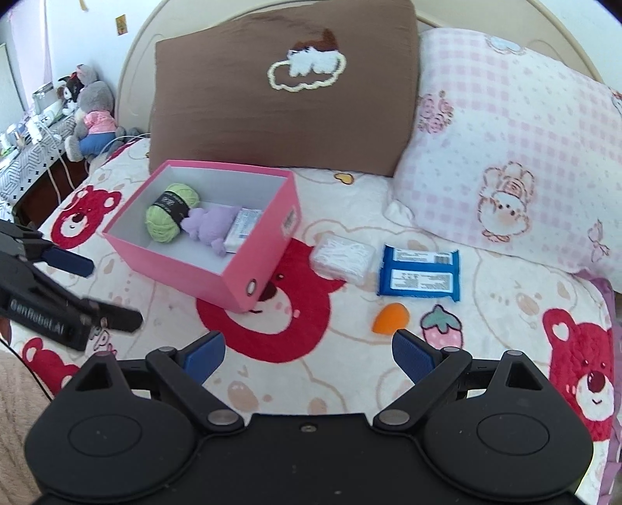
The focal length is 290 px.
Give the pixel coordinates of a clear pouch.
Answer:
(344, 258)

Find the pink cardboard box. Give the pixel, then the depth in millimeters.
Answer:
(259, 268), 393 millimeters

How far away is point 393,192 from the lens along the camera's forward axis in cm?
48.2

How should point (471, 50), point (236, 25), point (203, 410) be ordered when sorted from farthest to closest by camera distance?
point (236, 25) > point (471, 50) > point (203, 410)

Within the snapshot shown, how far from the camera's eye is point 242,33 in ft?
1.396

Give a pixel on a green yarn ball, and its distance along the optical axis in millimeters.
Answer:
[166,218], 464 millimeters

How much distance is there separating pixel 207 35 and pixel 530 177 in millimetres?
686

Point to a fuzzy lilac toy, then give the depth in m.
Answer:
(212, 228), 0.471 m

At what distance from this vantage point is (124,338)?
377 mm

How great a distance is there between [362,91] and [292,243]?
286mm

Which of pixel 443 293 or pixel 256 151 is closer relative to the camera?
pixel 443 293

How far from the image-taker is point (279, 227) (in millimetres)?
415

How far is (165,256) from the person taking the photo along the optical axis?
345 mm

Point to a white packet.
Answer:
(243, 229)

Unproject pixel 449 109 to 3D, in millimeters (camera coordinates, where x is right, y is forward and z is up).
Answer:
(225, 369, 251)

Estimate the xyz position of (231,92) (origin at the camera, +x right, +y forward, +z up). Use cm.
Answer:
(-15.2, 48.3, 34.6)

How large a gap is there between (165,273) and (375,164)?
0.414 metres

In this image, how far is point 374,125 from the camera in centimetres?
45.4

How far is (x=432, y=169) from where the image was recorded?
1.336 ft

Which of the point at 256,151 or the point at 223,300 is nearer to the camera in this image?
the point at 223,300

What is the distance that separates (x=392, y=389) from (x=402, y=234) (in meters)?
0.249

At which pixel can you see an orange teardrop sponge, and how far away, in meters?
[390, 317], 0.354 meters

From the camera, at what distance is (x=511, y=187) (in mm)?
359
